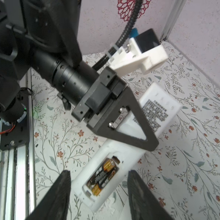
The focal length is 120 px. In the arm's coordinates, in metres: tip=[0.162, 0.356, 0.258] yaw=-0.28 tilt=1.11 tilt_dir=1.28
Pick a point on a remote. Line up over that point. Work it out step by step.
Remote: pixel (128, 159)
Where the gripper would land: (96, 188)
Error right in the image: about 0.040 m
Error up in the image: about 0.029 m
Image right, in the arm's axes = (cos(yaw), sin(yaw)) = (cos(-0.28), sin(-0.28)) = (0.961, -0.276)
Image up, in the arm's axes = (-sin(yaw), cos(yaw)) = (0.276, 0.961)
Move = error right * image right + error up * image up = 0.040 * (0.961, -0.276) + 0.029 * (0.276, 0.961) = (0.046, 0.017) m
New position = tip + move = (0.162, 0.356) + (0.046, 0.017) = (0.208, 0.373) m
Distance to move = sqrt(0.046^2 + 0.017^2) = 0.049 m
Lined up before moving (within 0.02 m)? 0.049 >= 0.02, so no
